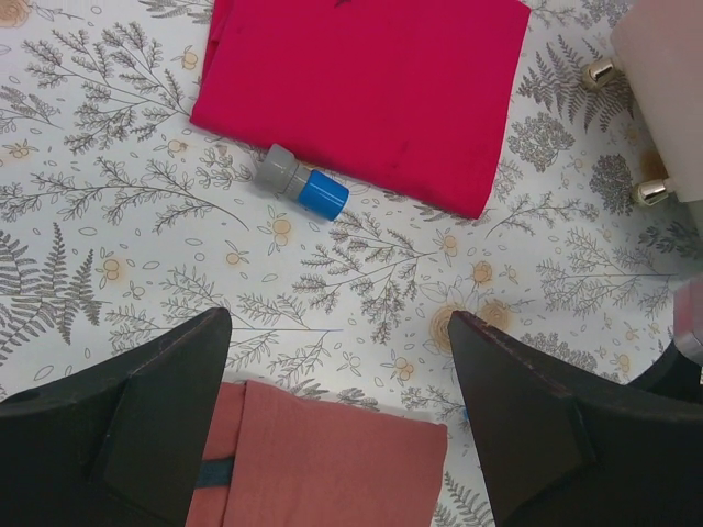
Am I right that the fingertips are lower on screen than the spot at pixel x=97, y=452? no
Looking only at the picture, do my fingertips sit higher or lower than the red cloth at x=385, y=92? lower
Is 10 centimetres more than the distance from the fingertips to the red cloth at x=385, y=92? no
